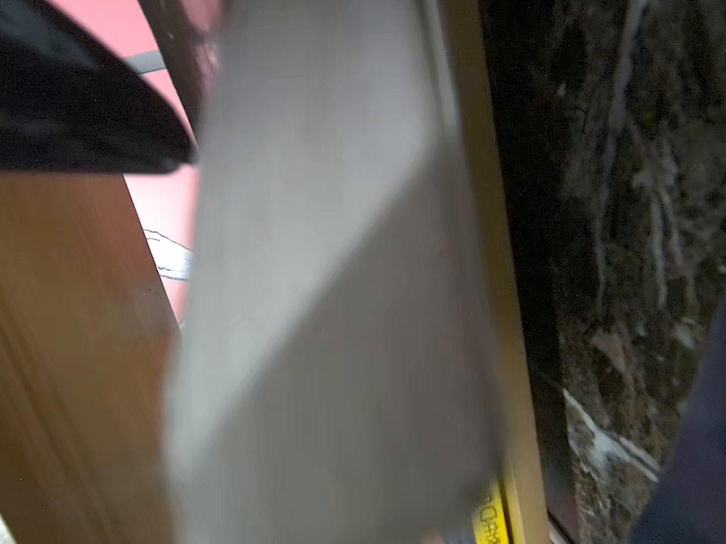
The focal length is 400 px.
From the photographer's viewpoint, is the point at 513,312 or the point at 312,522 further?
the point at 513,312

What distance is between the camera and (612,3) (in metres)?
0.103

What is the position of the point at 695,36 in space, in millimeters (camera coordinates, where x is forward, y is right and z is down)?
(87, 69, -46)

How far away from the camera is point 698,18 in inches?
3.36

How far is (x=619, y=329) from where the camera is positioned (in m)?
0.130

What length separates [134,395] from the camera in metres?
0.216

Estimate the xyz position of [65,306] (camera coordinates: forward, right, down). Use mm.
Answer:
(175, -132, 15)

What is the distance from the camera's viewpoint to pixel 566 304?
15.4cm

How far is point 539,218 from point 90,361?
204 millimetres

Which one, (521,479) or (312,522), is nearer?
(312,522)

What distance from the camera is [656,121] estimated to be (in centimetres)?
10.0

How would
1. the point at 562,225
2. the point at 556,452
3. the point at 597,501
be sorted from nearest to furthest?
1. the point at 562,225
2. the point at 597,501
3. the point at 556,452

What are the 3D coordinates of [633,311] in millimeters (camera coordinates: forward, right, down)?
(122, 81, 11)

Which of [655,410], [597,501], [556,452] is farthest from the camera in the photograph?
[556,452]

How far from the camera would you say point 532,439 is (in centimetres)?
14.9

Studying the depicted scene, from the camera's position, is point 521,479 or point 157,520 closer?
point 521,479

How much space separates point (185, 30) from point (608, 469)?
0.189 meters

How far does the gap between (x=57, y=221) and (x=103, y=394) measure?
3.15 inches

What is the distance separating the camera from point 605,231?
0.125 m

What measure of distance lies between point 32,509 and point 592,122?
0.688 ft

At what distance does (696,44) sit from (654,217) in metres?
0.038

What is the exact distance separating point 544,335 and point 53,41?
17.7cm

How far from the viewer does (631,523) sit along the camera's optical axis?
0.150 m
